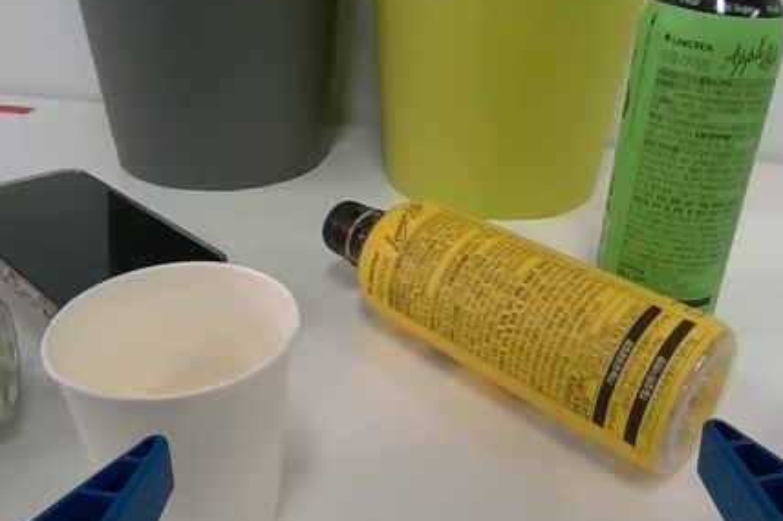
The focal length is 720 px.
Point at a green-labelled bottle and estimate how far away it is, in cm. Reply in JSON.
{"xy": [703, 75], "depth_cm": 29.7}
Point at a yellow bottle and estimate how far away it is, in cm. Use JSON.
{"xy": [648, 379], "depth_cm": 25.2}
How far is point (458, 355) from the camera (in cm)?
31.3
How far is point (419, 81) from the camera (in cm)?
45.4
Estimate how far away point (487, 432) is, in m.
0.30
